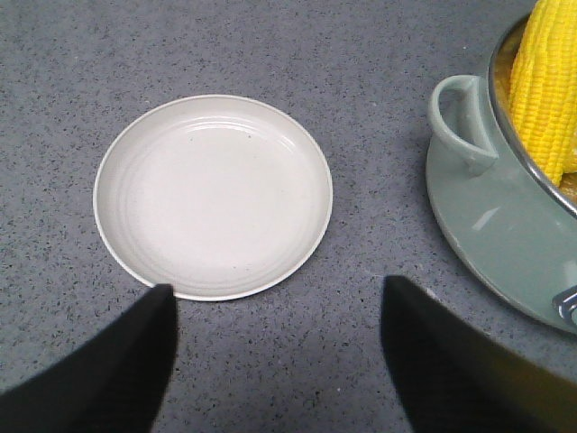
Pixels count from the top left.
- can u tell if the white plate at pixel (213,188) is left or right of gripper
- left
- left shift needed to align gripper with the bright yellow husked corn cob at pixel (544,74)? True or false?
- false
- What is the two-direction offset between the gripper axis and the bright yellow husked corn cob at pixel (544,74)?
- right 182 mm, then up 37 mm
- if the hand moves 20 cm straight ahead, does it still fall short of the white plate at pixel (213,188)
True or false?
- true
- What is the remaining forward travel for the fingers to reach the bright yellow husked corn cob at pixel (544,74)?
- roughly 212 mm
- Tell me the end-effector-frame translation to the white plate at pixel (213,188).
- left 53 mm, then down 66 mm, then forward 270 mm
